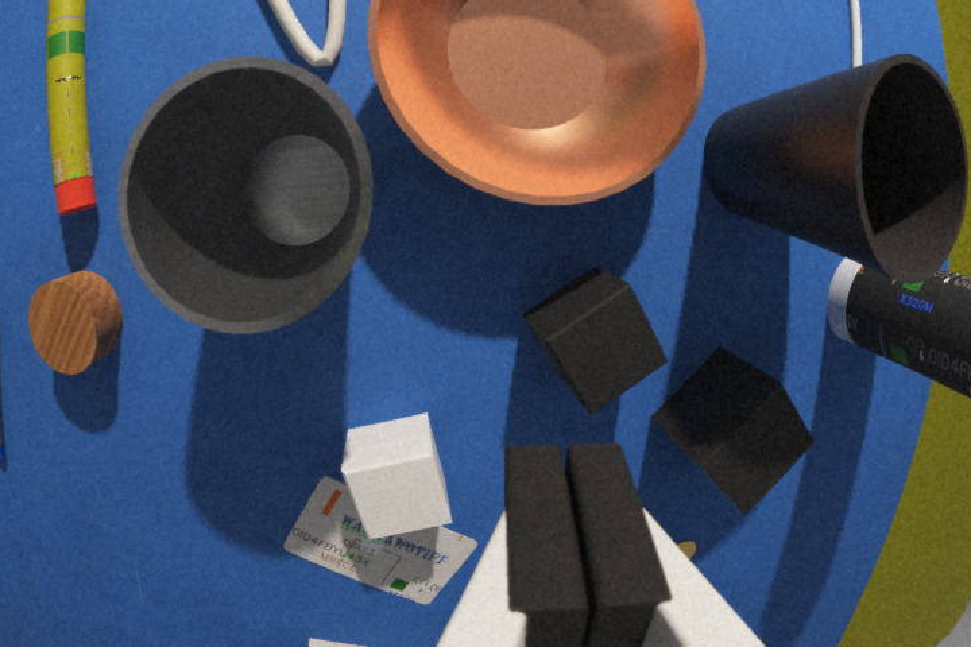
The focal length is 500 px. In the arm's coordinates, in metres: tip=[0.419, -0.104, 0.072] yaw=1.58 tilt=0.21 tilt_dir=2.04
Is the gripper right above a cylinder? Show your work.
Cylinder: at (74, 321)
Where the gripper would land: (475, 327)
Offset right in the image ~ -0.168 m
Offset up in the image ~ 0.019 m
Image right, in the arm's axes = (cos(yaw), sin(yaw)) = (cos(1.58), sin(1.58)) = (-0.009, 1.000)
Image up, in the arm's axes = (-sin(yaw), cos(yaw)) = (-1.000, -0.009)
Move = offset right * image right + offset up * image up = -0.168 * (-0.009, 1.000) + 0.019 * (-1.000, -0.009) = (-0.017, -0.168) m
Goal = tip + move = (0.419, -0.104) + (-0.017, -0.168) = (0.402, -0.272) m
Length of the move = sqrt((-0.017)**2 + (-0.168)**2) = 0.169 m
Lined up (within 0.02 m)? 0.169 >= 0.02, so no
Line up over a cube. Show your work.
Cube: at (596, 337)
Where the gripper would land: (475, 327)
Offset right in the image ~ 0.038 m
Offset up in the image ~ 0.005 m
Image right, in the arm's axes = (cos(yaw), sin(yaw)) = (cos(1.58), sin(1.58)) = (-0.009, 1.000)
Image up, in the arm's axes = (-sin(yaw), cos(yaw)) = (-1.000, -0.009)
Move = offset right * image right + offset up * image up = 0.038 * (-0.009, 1.000) + 0.005 * (-1.000, -0.009) = (-0.005, 0.038) m
Goal = tip + move = (0.419, -0.104) + (-0.005, 0.038) = (0.414, -0.066) m
Length of the move = sqrt((-0.005)**2 + 0.038**2) = 0.038 m
Lined up to begin with (within 0.02 m)? 0.038 >= 0.02, so no
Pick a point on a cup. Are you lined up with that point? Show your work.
Cup: at (246, 194)
Where the gripper would land: (475, 327)
Offset right in the image ~ -0.089 m
Offset up in the image ~ 0.059 m
Image right, in the arm's axes = (cos(yaw), sin(yaw)) = (cos(1.58), sin(1.58)) = (-0.009, 1.000)
Image up, in the arm's axes = (-sin(yaw), cos(yaw)) = (-1.000, -0.009)
Move = offset right * image right + offset up * image up = -0.089 * (-0.009, 1.000) + 0.059 * (-1.000, -0.009) = (-0.058, -0.090) m
Goal = tip + move = (0.419, -0.104) + (-0.058, -0.090) = (0.361, -0.194) m
Length of the move = sqrt((-0.058)**2 + (-0.090)**2) = 0.107 m
Lined up (within 0.02 m)? 0.107 >= 0.02, so no
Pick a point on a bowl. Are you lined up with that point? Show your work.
Bowl: at (541, 89)
Where the gripper would land: (475, 327)
Offset right in the image ~ 0.026 m
Offset up in the image ~ 0.097 m
Image right, in the arm's axes = (cos(yaw), sin(yaw)) = (cos(1.58), sin(1.58)) = (-0.009, 1.000)
Image up, in the arm's axes = (-sin(yaw), cos(yaw)) = (-1.000, -0.009)
Move = offset right * image right + offset up * image up = 0.026 * (-0.009, 1.000) + 0.097 * (-1.000, -0.009) = (-0.097, 0.025) m
Goal = tip + move = (0.419, -0.104) + (-0.097, 0.025) = (0.322, -0.079) m
Length of the move = sqrt((-0.097)**2 + 0.025**2) = 0.100 m
Lined up (within 0.02 m)? 0.100 >= 0.02, so no
